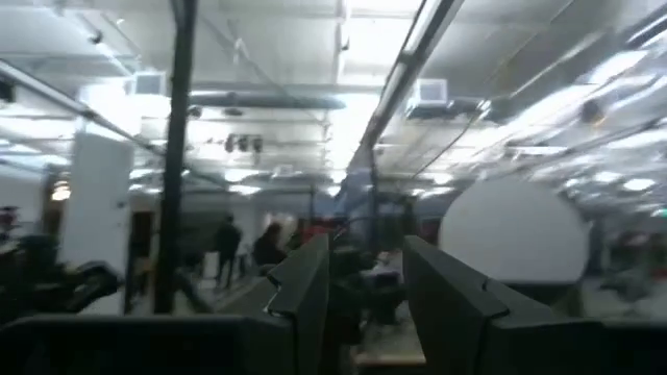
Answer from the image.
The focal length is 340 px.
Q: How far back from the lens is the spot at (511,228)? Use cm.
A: 46.8
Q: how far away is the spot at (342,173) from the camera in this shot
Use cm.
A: 455.9
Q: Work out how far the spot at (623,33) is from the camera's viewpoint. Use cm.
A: 286.4
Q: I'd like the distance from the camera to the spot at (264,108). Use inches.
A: 154.8
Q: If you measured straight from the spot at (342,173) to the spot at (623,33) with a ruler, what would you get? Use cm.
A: 311.5
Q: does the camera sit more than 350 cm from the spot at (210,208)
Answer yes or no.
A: Yes.
